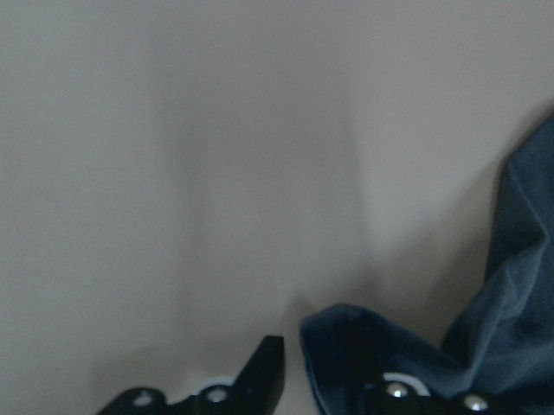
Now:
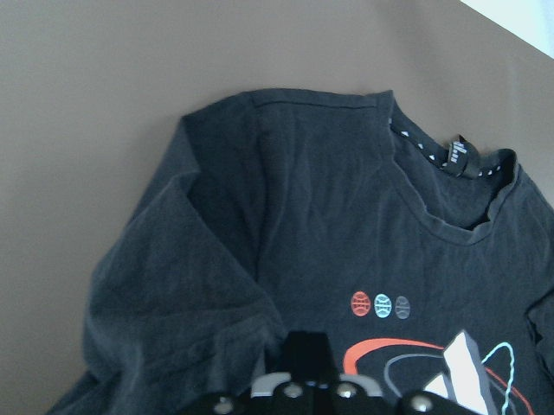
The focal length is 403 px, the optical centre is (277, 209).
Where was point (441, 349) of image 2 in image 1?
out of view
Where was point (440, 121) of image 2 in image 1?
out of view
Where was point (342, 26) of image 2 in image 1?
out of view
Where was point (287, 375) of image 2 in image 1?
on the gripper
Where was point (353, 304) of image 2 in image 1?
out of view
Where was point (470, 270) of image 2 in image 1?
out of view
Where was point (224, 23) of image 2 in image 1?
out of view
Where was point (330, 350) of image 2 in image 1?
on the gripper
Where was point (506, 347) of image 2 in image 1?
out of view
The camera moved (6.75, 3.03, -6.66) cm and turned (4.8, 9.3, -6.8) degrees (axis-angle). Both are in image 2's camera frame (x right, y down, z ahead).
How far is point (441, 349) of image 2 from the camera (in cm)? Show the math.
Same point in image 1: out of view, so can't triangulate
Estimated depth ~ 31.7 cm
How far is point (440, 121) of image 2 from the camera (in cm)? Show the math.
Same point in image 1: out of view, so can't triangulate
Estimated depth ~ 39.6 cm
